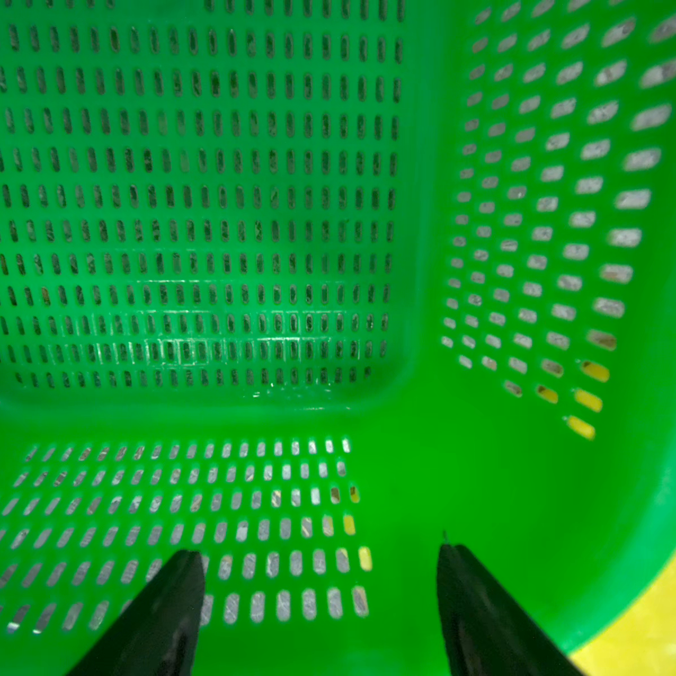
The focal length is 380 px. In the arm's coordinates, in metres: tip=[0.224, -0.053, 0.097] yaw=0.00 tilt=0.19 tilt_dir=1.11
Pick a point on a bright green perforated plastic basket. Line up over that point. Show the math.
Bright green perforated plastic basket: pixel (286, 287)
Spot straight below the gripper: (304, 366)
Gap right in the picture: about -0.008 m
Gap up in the picture: about 0.043 m
Picture right, in the arm's axes = (cos(yaw), sin(yaw)) = (cos(0.00), sin(0.00)) = (1.000, 0.000)
Picture up, in the arm's axes = (-sin(yaw), cos(yaw)) = (0.000, 1.000)
Move = gap right * picture right + gap up * picture up = -0.008 * (1.000, 0.000) + 0.043 * (0.000, 1.000) = (-0.008, 0.043) m
Goal = tip + move = (0.224, -0.053) + (-0.008, 0.043) = (0.216, -0.010) m
Length of the move = sqrt((-0.008)^2 + 0.043^2) = 0.044 m
Lined up before the move (within 0.02 m)? 0.044 >= 0.02, so no
